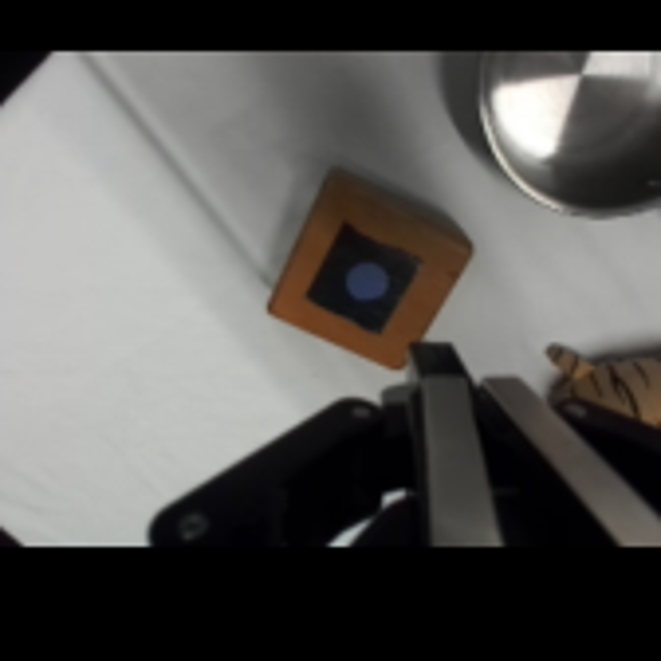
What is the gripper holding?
Nothing visible

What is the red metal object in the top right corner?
It's silver, not red; a shiny round metal object

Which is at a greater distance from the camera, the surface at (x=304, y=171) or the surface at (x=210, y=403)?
surface at (x=210, y=403)

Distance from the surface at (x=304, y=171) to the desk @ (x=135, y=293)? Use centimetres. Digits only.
13.8

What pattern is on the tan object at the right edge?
Dark stripes

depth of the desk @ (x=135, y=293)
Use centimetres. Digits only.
31.5

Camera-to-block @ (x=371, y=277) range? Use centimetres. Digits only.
26.2

